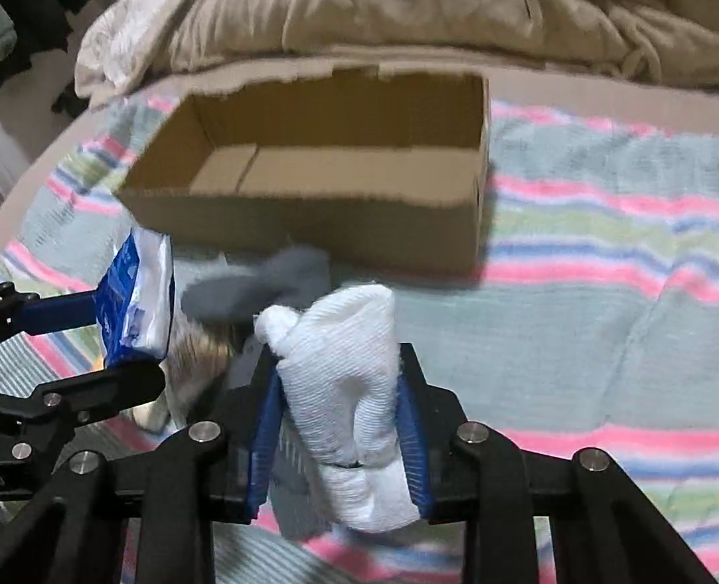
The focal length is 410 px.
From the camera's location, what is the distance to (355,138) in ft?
0.999

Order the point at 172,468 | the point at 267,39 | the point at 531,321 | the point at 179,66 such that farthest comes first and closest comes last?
the point at 179,66 → the point at 267,39 → the point at 531,321 → the point at 172,468

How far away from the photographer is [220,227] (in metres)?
0.255

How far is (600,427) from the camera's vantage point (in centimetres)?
16.7

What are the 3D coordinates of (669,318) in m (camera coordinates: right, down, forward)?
(0.177, 0.020, 0.184)

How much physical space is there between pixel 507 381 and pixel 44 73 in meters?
2.014

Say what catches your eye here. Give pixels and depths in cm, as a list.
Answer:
- grey sock (263, 287): 20.8 cm
- rolled white sock (346, 398): 10.6 cm

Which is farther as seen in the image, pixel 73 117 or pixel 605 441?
pixel 73 117

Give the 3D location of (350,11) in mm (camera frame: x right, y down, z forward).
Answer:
(-7, -344, 420)

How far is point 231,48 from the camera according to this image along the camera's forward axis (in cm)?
52.6

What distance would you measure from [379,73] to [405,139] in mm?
56

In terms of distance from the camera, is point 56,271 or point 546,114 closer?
point 546,114

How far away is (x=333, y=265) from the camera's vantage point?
0.843 ft

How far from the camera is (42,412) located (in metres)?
0.100

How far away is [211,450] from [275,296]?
135 mm

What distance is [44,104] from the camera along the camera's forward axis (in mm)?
1271

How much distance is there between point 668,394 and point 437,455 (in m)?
0.177

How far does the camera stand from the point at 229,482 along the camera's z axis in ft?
0.234
